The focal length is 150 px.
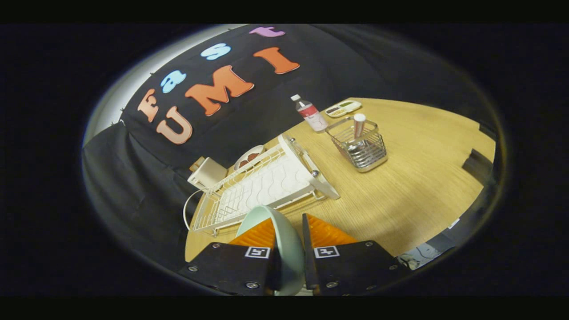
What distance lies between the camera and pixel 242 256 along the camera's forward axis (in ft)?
0.217

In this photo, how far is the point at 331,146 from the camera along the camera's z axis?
0.392 meters

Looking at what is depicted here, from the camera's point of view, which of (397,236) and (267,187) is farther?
(267,187)

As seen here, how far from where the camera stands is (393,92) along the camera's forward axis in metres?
0.675

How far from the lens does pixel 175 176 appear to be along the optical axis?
881mm

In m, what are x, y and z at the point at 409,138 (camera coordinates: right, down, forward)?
(0.261, -0.069, 0.229)

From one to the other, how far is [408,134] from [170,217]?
52.71 inches

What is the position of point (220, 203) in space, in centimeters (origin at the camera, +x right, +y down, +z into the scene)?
(-26.5, 16.7, 50.7)

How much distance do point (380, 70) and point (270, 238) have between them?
1087mm

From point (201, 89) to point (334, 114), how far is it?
72.9 centimetres

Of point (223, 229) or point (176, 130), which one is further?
point (176, 130)

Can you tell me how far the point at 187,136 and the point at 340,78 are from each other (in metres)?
1.014

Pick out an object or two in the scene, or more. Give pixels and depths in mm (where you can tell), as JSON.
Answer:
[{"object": "small dish", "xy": [249, 156]}, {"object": "red label", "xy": [310, 114], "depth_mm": 459}, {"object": "wire basket", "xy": [361, 149]}, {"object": "wooden table", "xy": [400, 195], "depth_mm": 171}, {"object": "small divided tray", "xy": [343, 108], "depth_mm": 530}, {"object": "pale green plate", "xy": [289, 249], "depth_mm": 89}]

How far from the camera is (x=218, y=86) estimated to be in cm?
61.4

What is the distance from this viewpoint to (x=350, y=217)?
0.676 feet

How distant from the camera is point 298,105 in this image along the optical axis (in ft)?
1.492

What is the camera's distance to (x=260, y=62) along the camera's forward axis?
56.3 cm

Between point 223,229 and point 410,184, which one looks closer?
point 410,184
